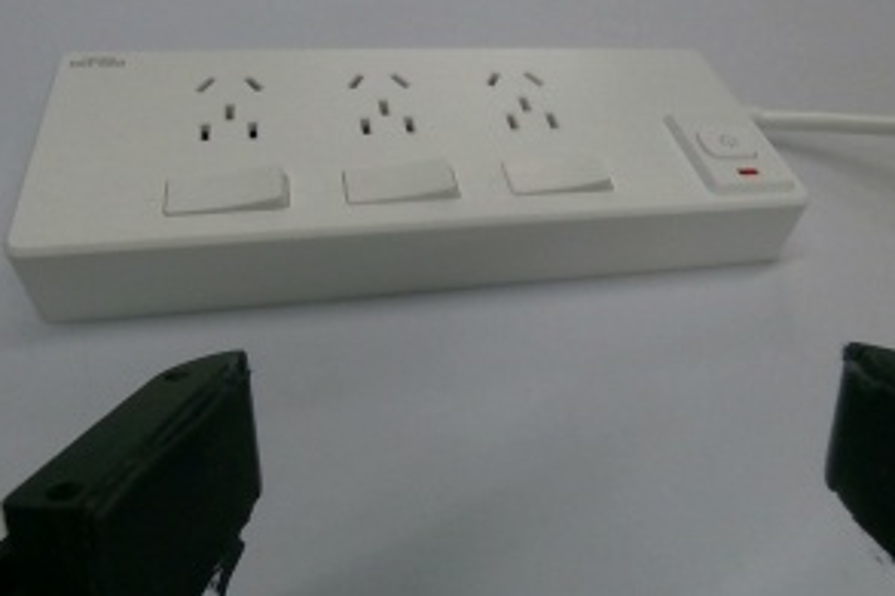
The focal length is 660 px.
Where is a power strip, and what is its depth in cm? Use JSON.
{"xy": [252, 178], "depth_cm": 16.7}
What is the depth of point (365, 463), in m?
0.150
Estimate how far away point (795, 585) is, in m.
0.144
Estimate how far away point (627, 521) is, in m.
0.149
